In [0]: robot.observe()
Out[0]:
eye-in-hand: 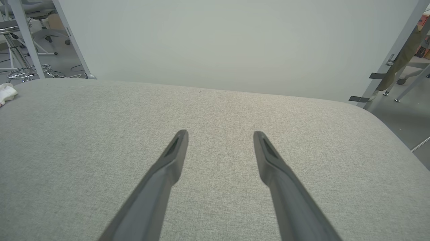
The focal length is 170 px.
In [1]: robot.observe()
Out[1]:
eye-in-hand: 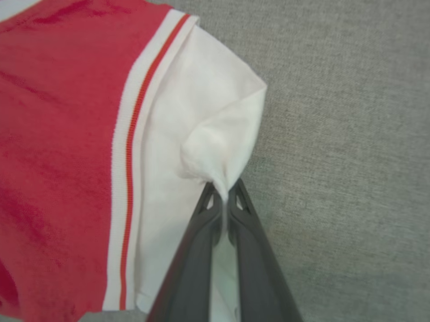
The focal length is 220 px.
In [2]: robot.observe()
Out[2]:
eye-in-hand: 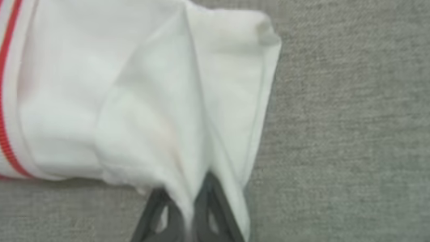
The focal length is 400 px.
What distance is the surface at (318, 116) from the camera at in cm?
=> Around 12 cm.
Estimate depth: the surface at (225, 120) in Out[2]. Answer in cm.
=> It's about 12 cm away.
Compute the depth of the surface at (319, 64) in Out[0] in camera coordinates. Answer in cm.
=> Roughly 55 cm.
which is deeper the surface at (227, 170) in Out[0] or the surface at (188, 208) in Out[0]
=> Looks like the surface at (227, 170) in Out[0].
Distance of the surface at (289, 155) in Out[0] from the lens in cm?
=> Depth: 27 cm.
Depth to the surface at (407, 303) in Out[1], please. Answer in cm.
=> The depth is 11 cm.
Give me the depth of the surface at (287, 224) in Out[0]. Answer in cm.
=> It's roughly 6 cm from the lens.
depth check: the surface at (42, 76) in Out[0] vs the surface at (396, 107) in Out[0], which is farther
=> The surface at (396, 107) in Out[0] is farther.
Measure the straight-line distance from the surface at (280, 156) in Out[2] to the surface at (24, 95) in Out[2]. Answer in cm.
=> I get 8 cm.
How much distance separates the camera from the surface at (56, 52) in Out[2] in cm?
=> Its depth is about 12 cm.
